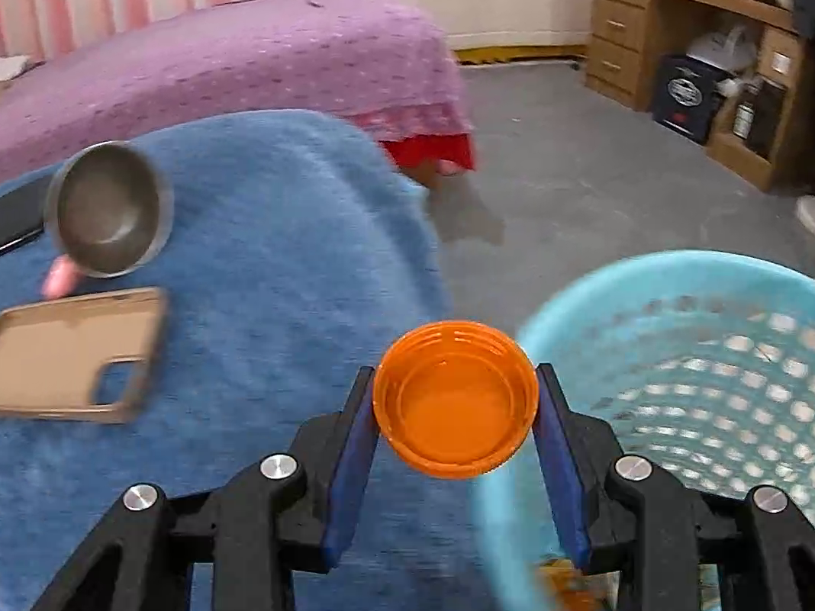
Hey, how wide's the orange lid seen at (455, 390)? Measure in centimetres. Leave out the unit.
3.7
Could you tell me how far apart the turquoise basket seen at (723, 369) and the orange lid seen at (455, 390) really are? Measure in centimetres. Leave out the unit.
24.2
How far into the scene is the orange lid seen at (455, 390), counting from the camera? Measure in centimetres. Leave out the unit.
10.8
